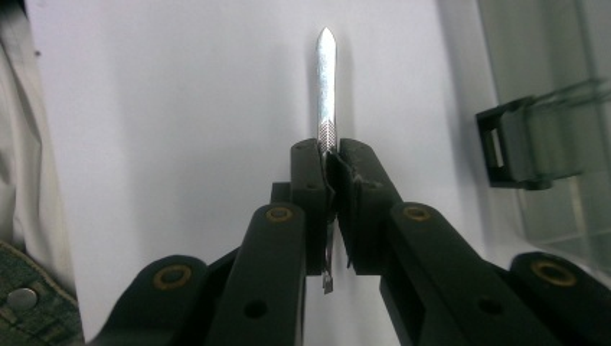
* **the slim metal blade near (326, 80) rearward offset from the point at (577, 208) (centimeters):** 2.4
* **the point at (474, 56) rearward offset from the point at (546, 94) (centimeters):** 2.9
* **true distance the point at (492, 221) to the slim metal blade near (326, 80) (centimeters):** 7.9
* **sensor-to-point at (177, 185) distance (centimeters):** 12.2
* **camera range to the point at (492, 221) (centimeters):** 11.4
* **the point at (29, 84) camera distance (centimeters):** 12.9
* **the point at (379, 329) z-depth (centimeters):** 11.7
